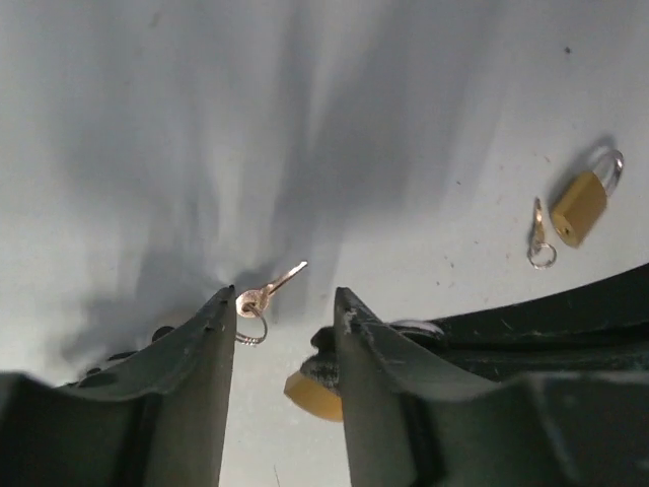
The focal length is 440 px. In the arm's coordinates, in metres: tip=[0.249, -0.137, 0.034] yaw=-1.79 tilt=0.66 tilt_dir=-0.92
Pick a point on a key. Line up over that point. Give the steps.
Key: pixel (272, 289)
Spot straight below the gripper: (252, 267)
Error right in the picture ≈ 0.008 m
Error up in the picture ≈ -0.013 m
Picture right, in the arm's axes = (cos(yaw), sin(yaw)) = (cos(-1.79), sin(-1.79)) = (-0.217, -0.976)
Picture up, in the arm's axes = (-sin(yaw), cos(yaw)) = (0.976, -0.217)
Move = error right × picture right + error up × picture up = 0.008 × (-0.217, -0.976) + (-0.013) × (0.976, -0.217) = (-0.014, -0.005) m
Target = tip + move = (0.249, -0.137) + (-0.014, -0.005) = (0.235, -0.142) m
Distance to move = √((-0.014)² + (-0.005)²) = 0.015 m
Lined up to begin with (within 0.02 m)? 0.015 < 0.02, so yes
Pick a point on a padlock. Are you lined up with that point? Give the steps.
Padlock: pixel (310, 398)
Spot straight below the gripper: (252, 267)
Error right in the picture ≈ 0.010 m
Error up in the picture ≈ -0.047 m
Picture right, in the arm's axes = (cos(yaw), sin(yaw)) = (cos(-1.79), sin(-1.79)) = (-0.217, -0.976)
Picture up, in the arm's axes = (-sin(yaw), cos(yaw)) = (0.976, -0.217)
Move = error right × picture right + error up × picture up = 0.010 × (-0.217, -0.976) + (-0.047) × (0.976, -0.217) = (-0.048, 0.000) m
Target = tip + move = (0.249, -0.137) + (-0.048, 0.000) = (0.201, -0.137) m
Distance to move = √((-0.048)² + 0.000²) = 0.048 m
Lined up (within 0.02 m)? 0.048 ≥ 0.02, so no
